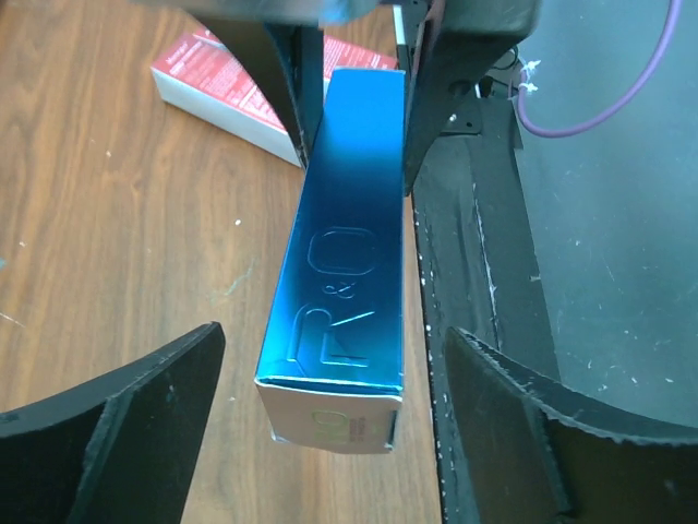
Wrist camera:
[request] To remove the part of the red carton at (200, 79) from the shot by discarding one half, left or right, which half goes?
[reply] Left.
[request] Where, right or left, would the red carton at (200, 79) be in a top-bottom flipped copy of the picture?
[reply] Left.
